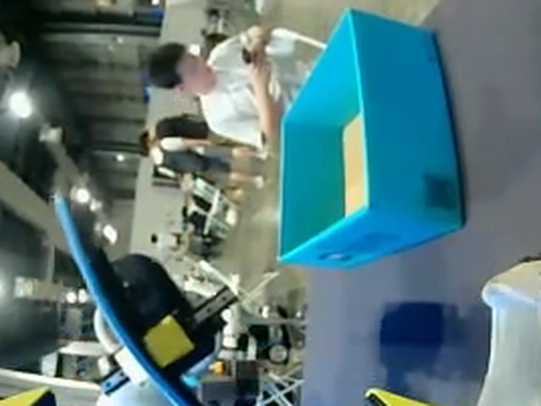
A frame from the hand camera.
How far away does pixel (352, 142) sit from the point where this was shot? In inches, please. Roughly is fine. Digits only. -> 34
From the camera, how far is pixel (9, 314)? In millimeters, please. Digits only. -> 6389
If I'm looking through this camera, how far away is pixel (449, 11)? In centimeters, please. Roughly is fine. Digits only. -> 54
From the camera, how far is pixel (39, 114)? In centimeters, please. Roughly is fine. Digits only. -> 718
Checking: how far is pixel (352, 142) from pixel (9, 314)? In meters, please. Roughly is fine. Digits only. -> 7.62
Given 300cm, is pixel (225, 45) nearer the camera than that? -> Yes
